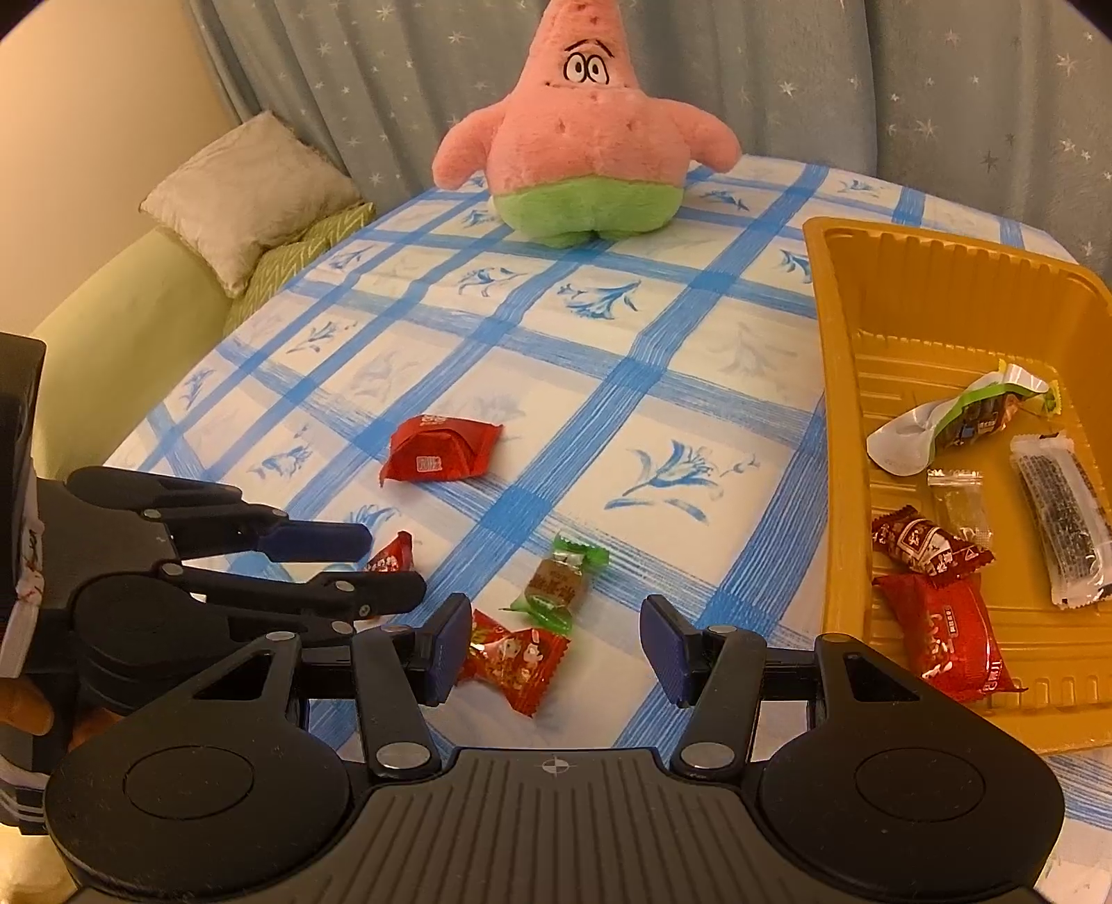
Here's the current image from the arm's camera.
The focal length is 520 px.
(1) Should someone behind the camera, looking the same way, grab the yellow tray seen at column 845, row 390 with their left or right hand to avoid reaching across their body?
(A) right (B) left
Solution: (A) right
(2) Where would you grab the yellow tray seen at column 845, row 390, its left or right side, to pull it in toward the middle of the image?
(A) right (B) left
Solution: (B) left
